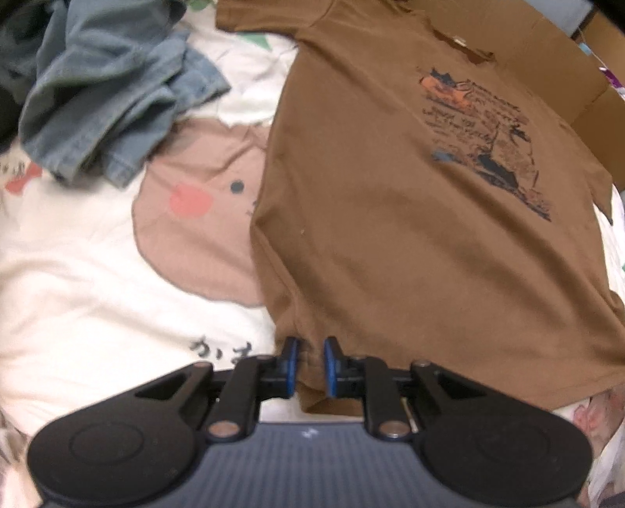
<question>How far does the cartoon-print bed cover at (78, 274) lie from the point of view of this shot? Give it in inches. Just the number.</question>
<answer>6.3</answer>
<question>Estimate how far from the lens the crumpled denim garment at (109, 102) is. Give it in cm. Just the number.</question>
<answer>16.4</answer>
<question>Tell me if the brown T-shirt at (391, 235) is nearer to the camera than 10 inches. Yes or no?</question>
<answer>Yes.</answer>
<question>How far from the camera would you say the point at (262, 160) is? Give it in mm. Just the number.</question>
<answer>217</answer>
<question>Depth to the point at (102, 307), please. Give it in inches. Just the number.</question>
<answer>6.3</answer>
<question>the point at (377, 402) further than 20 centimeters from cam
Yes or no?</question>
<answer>No.</answer>
